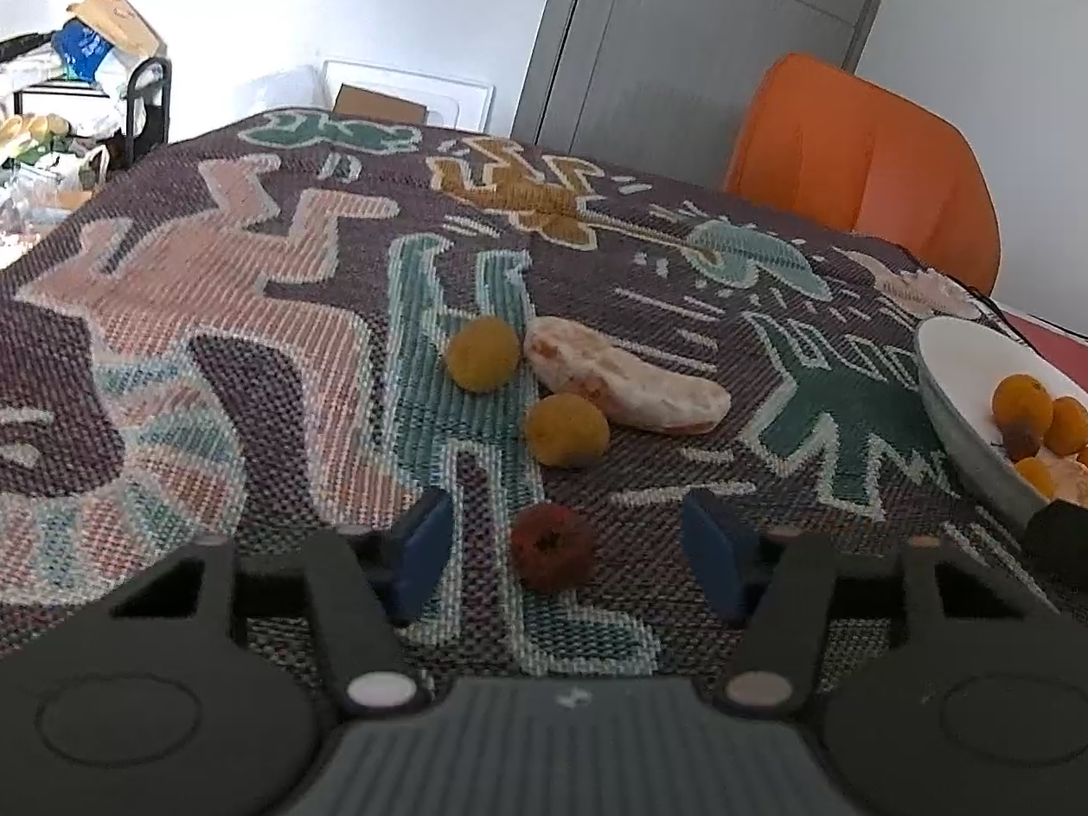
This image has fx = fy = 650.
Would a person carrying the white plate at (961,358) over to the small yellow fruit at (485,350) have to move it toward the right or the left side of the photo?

left

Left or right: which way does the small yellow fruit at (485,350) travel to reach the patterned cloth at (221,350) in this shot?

left

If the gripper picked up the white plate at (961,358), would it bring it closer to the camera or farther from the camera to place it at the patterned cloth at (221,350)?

closer

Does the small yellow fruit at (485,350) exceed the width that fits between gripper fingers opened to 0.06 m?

No

